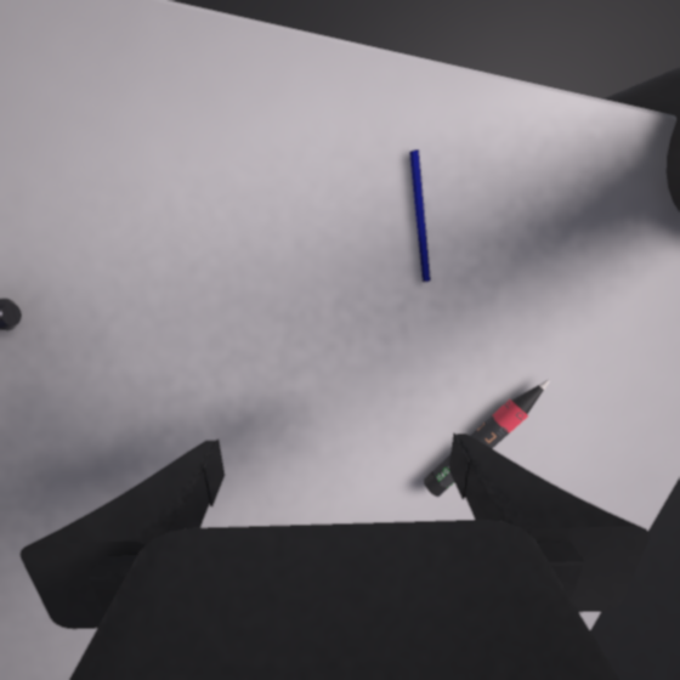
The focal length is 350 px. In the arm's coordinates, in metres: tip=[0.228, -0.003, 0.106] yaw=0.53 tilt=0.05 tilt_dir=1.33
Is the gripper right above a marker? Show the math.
Marker: pixel (488, 434)
Spot straight below the gripper: (331, 372)
Offset right in the picture ≈ 0.093 m
Offset up in the picture ≈ -0.039 m
Picture right, in the arm's axes = (cos(yaw), sin(yaw)) = (cos(0.53), sin(0.53)) = (0.863, 0.506)
Picture up, in the arm's axes = (-sin(yaw), cos(yaw)) = (-0.506, 0.863)
Move = offset right · picture right + offset up · picture up = 0.093 · (0.863, 0.506) + (-0.039) · (-0.506, 0.863) = (0.100, 0.013) m
Target = tip + move = (0.228, -0.003) + (0.100, 0.013) = (0.328, 0.010) m
Distance to move = √(0.100² + 0.013²) = 0.101 m
Lined up (within 0.02 m)? 0.101 ≥ 0.02, so no
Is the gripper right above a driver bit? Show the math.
Driver bit: pixel (420, 214)
Spot straight below the gripper: (331, 372)
Offset right in the picture ≈ 0.046 m
Offset up in the picture ≈ 0.086 m
Picture right, in the arm's axes = (cos(yaw), sin(yaw)) = (cos(0.53), sin(0.53)) = (0.863, 0.506)
Picture up, in the arm's axes = (-sin(yaw), cos(yaw)) = (-0.506, 0.863)
Move = offset right · picture right + offset up · picture up = 0.046 · (0.863, 0.506) + 0.086 · (-0.506, 0.863) = (-0.004, 0.097) m
Target = tip + move = (0.228, -0.003) + (-0.004, 0.097) = (0.224, 0.094) m
Distance to move = √((-0.004)² + 0.097²) = 0.097 m
Lined up (within 0.02 m)? 0.097 ≥ 0.02, so no
